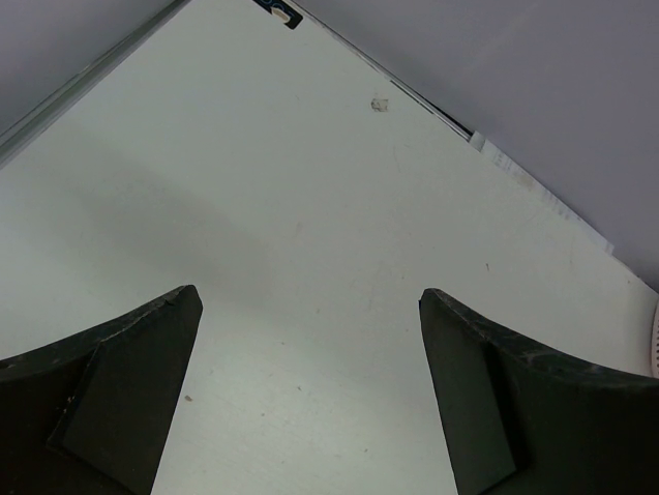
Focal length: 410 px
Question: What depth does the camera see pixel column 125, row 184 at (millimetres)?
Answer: 397

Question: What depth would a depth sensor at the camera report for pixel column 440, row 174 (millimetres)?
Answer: 573

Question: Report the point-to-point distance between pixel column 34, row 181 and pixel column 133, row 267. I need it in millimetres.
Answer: 118

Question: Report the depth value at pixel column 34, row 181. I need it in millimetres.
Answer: 364

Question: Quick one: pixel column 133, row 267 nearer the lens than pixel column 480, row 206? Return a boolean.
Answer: True

